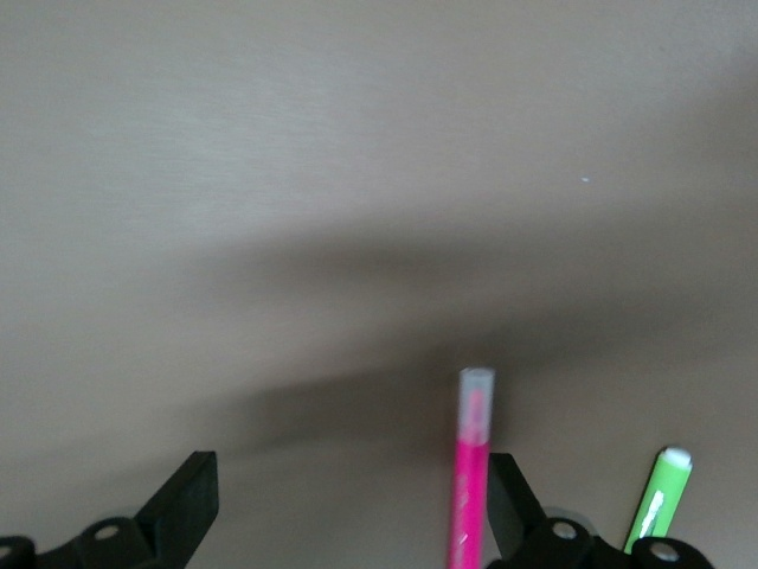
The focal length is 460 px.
Q: How far apart are the fingertips and the pink marker? Round it.
A: The gap is 0.08m.
